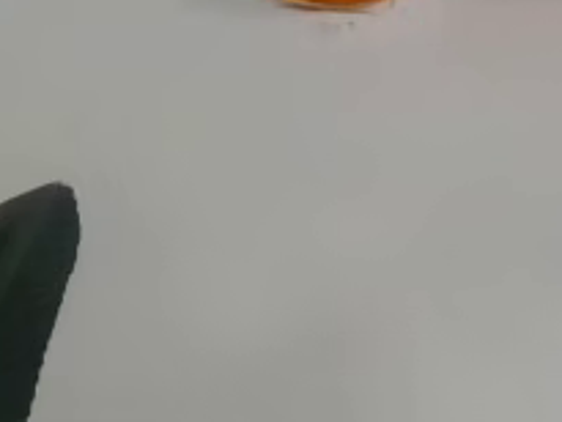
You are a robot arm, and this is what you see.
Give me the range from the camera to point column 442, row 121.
Point column 442, row 121 sits about 385 mm away.

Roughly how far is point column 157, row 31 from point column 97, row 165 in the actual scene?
Just about 106 mm.

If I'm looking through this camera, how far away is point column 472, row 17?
456 mm.

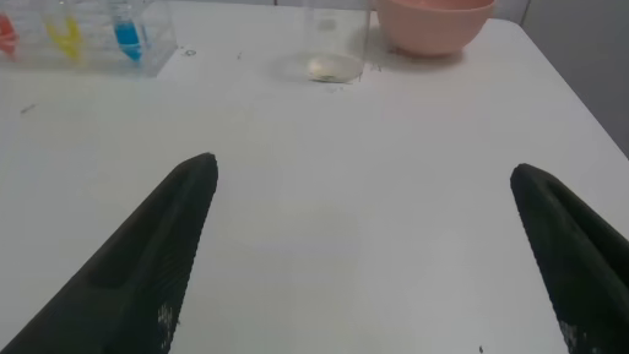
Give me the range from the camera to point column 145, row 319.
Point column 145, row 319 sits about 76 mm away.

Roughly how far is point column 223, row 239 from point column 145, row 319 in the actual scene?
Just about 211 mm.

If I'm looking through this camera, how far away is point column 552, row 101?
438 mm.

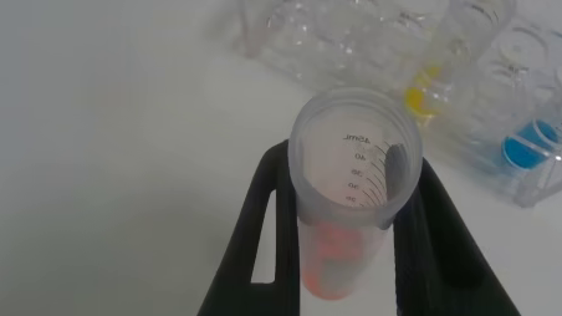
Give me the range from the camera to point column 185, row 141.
Point column 185, row 141 sits about 300 mm away.

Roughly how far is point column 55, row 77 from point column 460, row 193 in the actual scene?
Just about 316 mm.

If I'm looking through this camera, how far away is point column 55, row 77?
324 mm.

